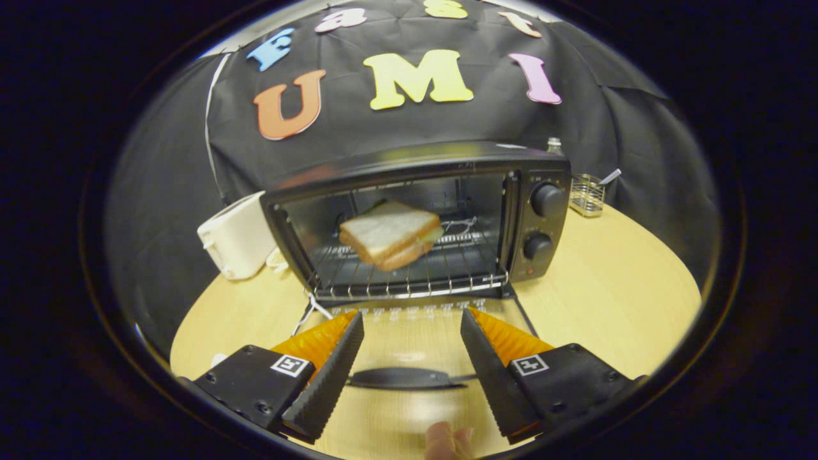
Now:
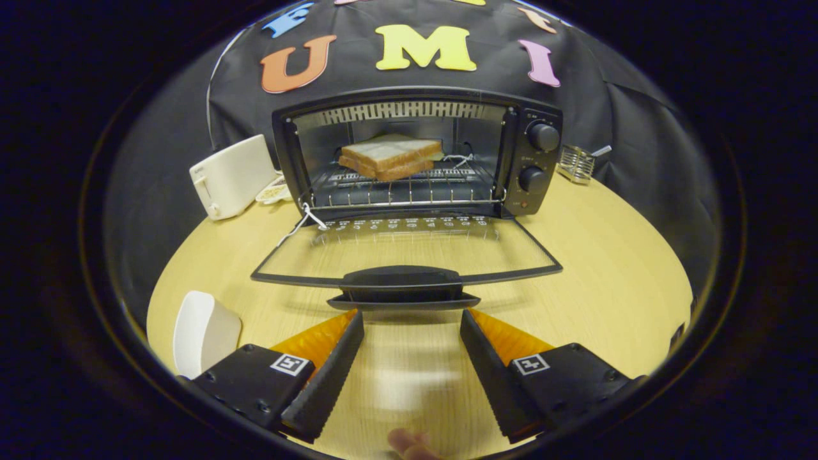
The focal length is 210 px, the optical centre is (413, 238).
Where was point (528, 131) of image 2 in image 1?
[531, 199]
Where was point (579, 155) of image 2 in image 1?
[589, 186]
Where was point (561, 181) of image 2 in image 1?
[573, 216]
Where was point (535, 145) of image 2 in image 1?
[540, 213]
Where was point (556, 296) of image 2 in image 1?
hidden
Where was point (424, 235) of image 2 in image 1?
[430, 310]
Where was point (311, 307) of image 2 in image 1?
hidden
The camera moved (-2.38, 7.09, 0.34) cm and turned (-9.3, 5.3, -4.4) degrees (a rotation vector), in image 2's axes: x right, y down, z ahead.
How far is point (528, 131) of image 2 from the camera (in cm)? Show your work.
In image 1: (531, 199)
Lens distortion: too large to triangulate
Estimated depth ≈ 18.1 cm
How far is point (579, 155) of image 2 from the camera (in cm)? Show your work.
In image 1: (589, 186)
Lens distortion: too large to triangulate
Estimated depth ≈ 38.5 cm
